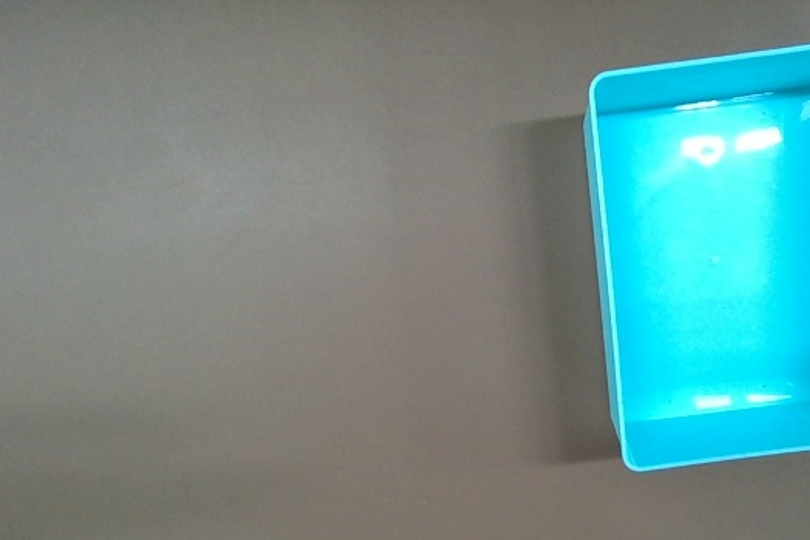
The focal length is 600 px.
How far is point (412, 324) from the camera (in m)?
0.59
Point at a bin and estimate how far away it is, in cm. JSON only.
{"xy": [607, 283], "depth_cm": 49.6}
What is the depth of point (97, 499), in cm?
62.0
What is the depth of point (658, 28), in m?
0.54
